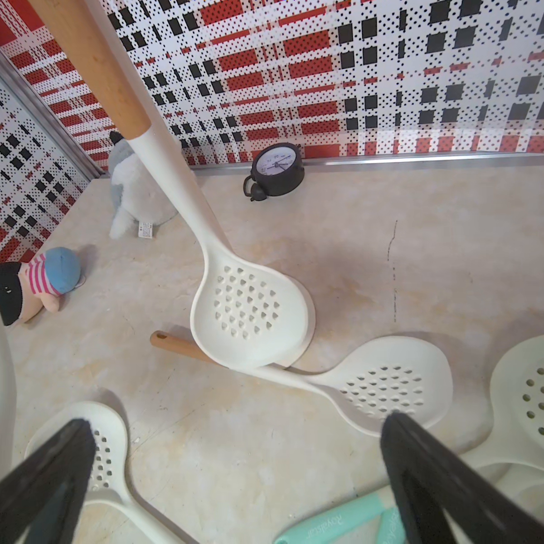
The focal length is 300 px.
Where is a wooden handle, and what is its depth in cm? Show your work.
Pixel: (94, 51)
Edge pixels: (78, 72), (110, 50)
Span in the image = sqrt((110 - 78)^2 + (72 - 50)^2) = 39 px
True span: about 1.9 cm
Depth = focal length * true span / span in the image = 300 * 1.9 / 39 = 14.6 cm
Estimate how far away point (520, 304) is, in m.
0.321
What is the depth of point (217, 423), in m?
0.365
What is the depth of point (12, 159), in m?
0.712
